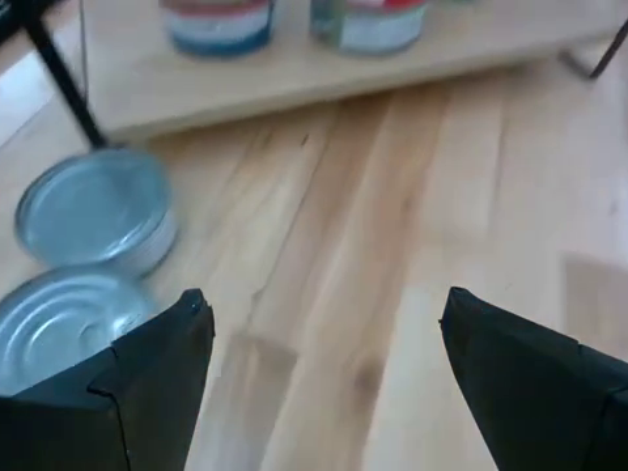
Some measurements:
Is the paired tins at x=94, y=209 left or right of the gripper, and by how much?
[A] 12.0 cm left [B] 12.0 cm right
[A] 12.0 cm left
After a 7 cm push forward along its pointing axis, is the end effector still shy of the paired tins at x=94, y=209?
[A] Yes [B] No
[A] Yes
